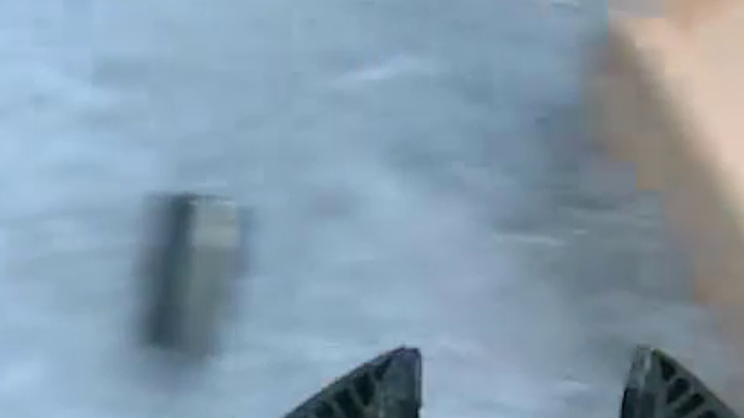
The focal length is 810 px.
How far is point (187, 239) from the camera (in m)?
0.172
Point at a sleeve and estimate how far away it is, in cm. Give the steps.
Location: (190, 268)
Endpoints: (180, 353), (203, 193)
Apparent span = √((203 − 180)² + (353 − 193)²) = 162 px
Physical span ≈ 3.5 cm
Depth = focal length × physical span ÷ apparent span = 810 × 3.5 ÷ 162 = 17.5 cm
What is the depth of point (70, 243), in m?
0.183
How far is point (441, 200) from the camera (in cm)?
18.8
